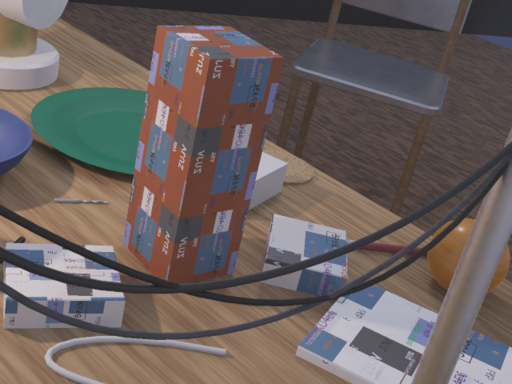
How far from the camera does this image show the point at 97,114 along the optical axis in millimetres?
936

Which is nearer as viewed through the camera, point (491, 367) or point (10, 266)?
point (10, 266)

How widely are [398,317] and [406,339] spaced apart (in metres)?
0.03

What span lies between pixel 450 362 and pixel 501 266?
0.894 feet

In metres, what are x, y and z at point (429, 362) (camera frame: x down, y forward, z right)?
(0.104, 0.469, 0.106)

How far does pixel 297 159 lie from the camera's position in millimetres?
943

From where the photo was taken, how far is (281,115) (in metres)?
3.12

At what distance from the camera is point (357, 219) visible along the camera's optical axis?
843 millimetres

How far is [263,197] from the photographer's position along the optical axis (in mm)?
828

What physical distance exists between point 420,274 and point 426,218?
1828 millimetres

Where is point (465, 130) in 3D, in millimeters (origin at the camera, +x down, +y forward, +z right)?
(-279, 3460, 943)

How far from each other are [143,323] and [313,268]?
0.16 m

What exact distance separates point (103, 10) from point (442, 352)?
3.72 metres

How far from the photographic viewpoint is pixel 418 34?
4.98 meters

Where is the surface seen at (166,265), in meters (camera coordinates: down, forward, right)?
(0.061, 0.642, -0.075)

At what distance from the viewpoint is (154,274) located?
0.66 m

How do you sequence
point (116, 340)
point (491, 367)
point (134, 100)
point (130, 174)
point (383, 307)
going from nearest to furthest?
point (116, 340), point (491, 367), point (383, 307), point (130, 174), point (134, 100)

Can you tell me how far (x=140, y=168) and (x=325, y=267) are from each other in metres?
0.18

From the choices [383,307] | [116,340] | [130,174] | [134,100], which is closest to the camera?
[116,340]

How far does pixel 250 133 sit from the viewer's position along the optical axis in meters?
0.62

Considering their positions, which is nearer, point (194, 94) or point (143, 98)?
point (194, 94)

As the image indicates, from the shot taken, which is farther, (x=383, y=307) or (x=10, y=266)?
(x=383, y=307)

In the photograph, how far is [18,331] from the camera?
22.18 inches
